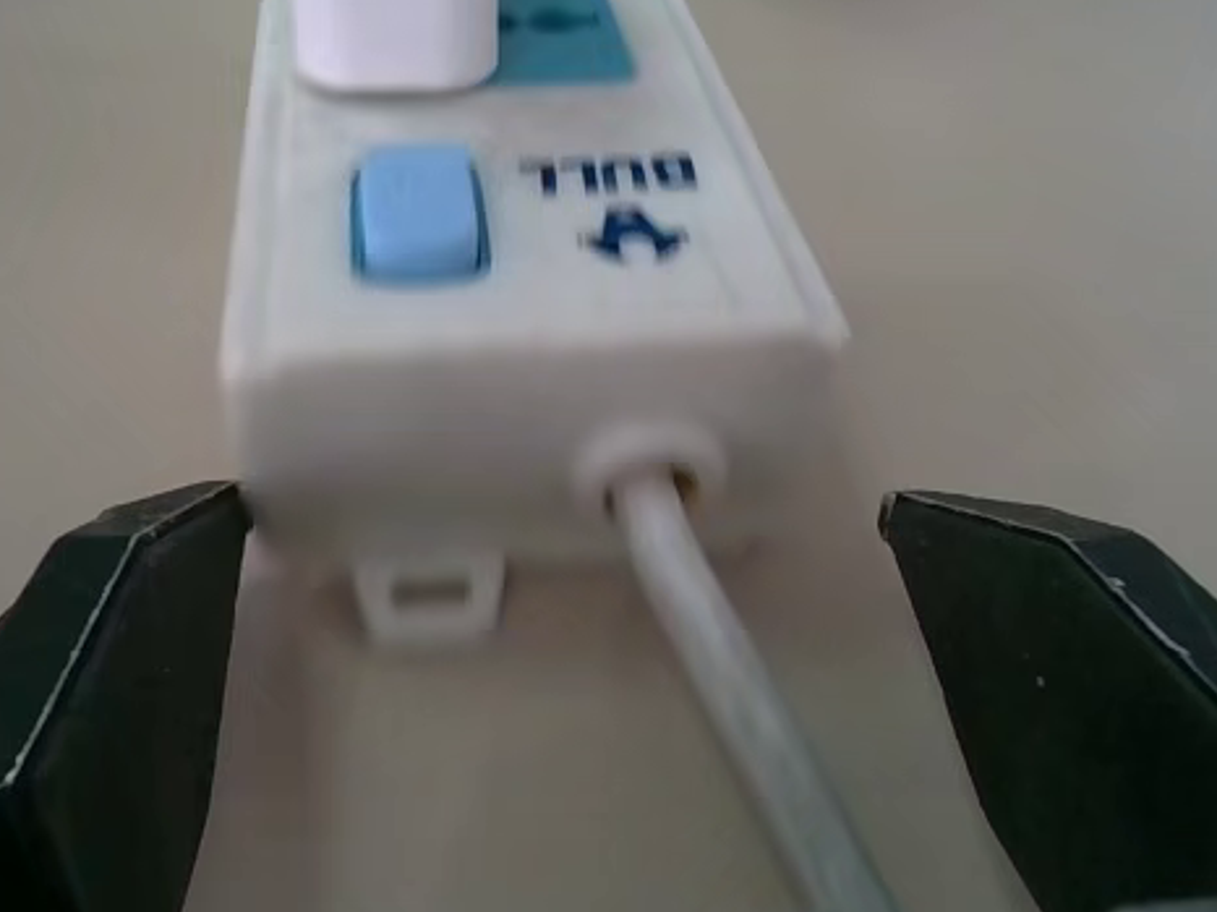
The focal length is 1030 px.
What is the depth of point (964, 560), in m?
0.09
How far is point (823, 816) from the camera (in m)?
0.09
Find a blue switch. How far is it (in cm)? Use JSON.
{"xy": [419, 215], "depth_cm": 9.7}
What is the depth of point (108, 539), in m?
0.08
